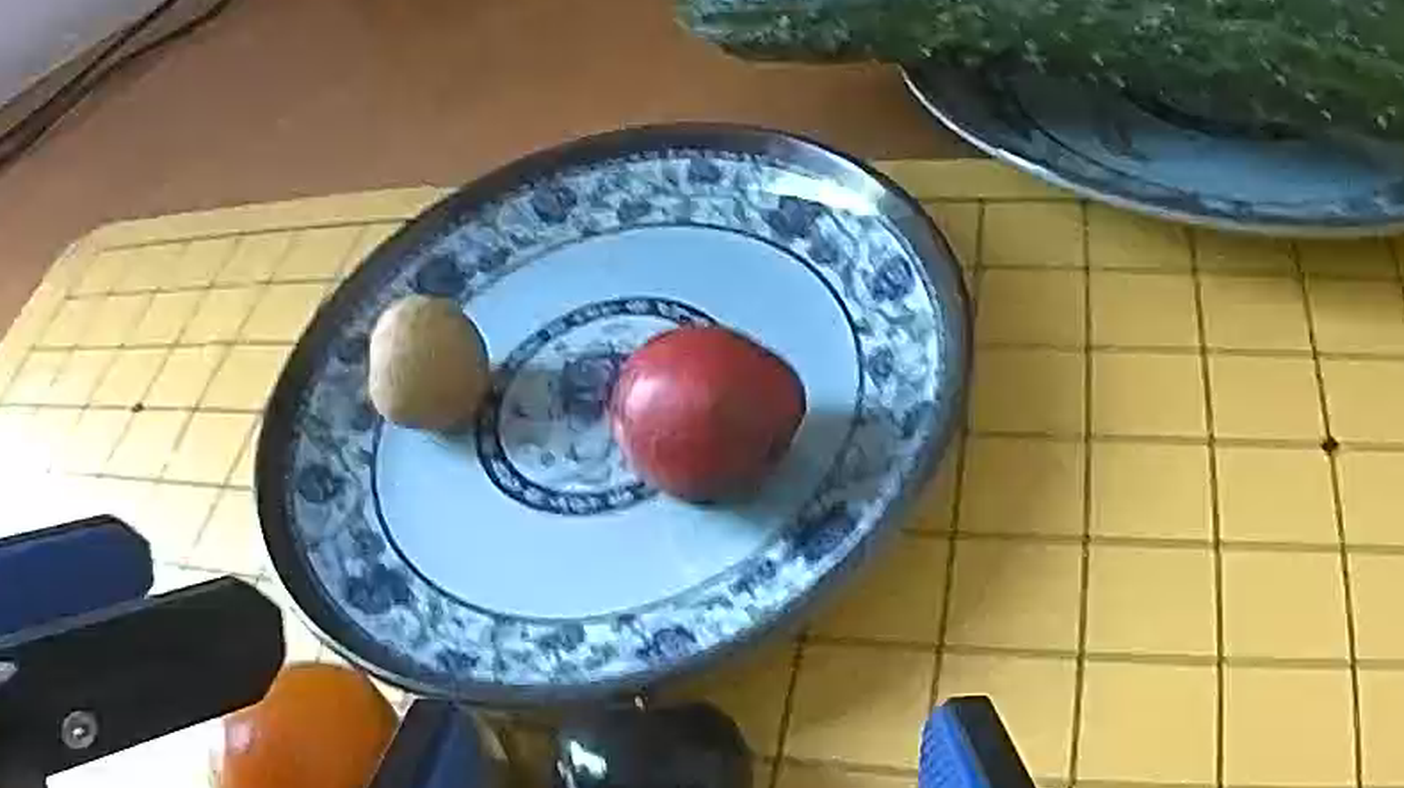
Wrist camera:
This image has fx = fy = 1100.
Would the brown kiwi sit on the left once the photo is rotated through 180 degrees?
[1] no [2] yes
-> [1] no
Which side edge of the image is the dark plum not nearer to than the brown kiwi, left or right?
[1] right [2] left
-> [2] left
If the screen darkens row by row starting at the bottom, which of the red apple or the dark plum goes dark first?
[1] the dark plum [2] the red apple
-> [1] the dark plum
